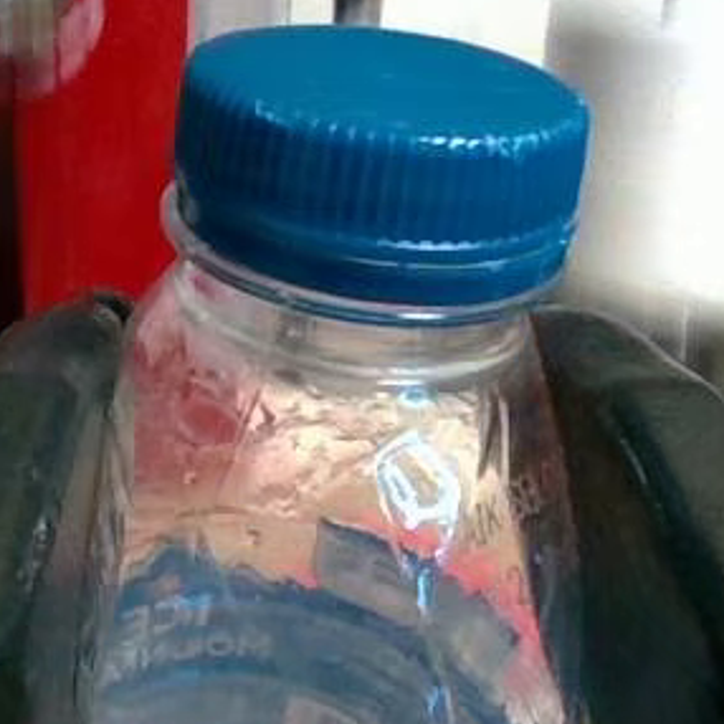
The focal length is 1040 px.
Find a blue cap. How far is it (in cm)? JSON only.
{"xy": [386, 165], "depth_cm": 6.7}
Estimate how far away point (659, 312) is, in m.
0.56
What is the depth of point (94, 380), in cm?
8.3
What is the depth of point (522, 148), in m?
0.07
